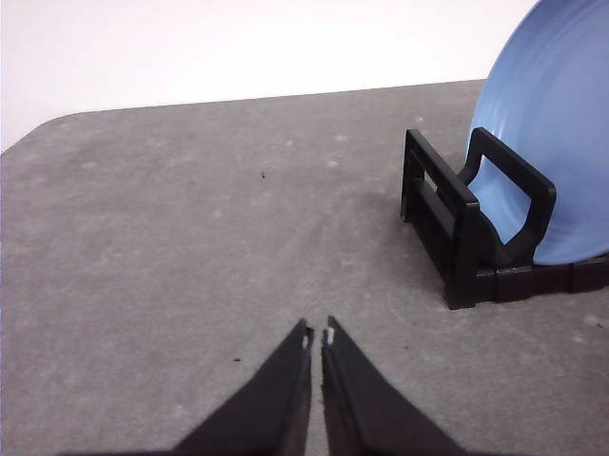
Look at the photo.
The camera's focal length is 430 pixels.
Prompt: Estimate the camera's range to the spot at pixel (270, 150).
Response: 20.6 in.

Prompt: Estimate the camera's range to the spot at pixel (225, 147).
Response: 21.2 in.

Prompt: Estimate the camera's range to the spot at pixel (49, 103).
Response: 27.1 in.

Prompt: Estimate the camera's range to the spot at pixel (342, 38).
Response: 26.2 in.

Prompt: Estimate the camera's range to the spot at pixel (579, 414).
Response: 8.5 in.

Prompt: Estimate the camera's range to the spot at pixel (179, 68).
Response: 26.5 in.

